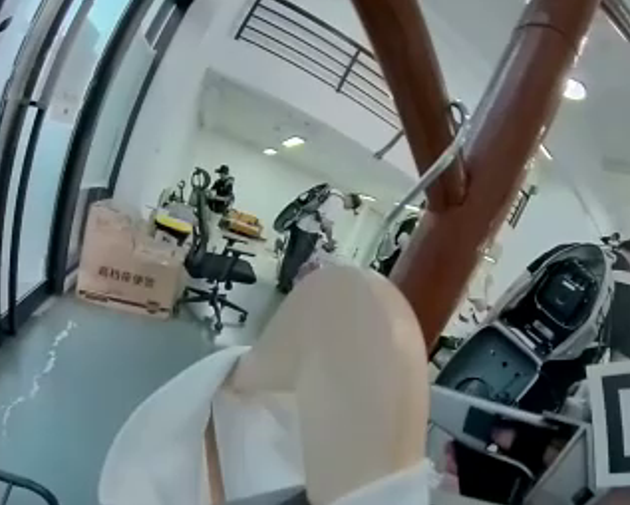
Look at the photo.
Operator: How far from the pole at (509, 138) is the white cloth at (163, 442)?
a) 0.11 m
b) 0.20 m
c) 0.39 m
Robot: b
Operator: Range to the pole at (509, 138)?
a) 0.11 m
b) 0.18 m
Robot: a
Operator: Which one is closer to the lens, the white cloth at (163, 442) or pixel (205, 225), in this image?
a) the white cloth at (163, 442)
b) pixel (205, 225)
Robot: a
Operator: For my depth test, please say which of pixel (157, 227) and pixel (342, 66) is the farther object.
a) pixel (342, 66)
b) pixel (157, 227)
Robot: a
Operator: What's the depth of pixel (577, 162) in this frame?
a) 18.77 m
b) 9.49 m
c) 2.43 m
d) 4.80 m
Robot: d
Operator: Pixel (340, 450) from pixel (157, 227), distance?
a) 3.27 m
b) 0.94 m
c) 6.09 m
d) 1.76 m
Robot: a
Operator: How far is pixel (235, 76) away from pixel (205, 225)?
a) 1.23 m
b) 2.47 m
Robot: b
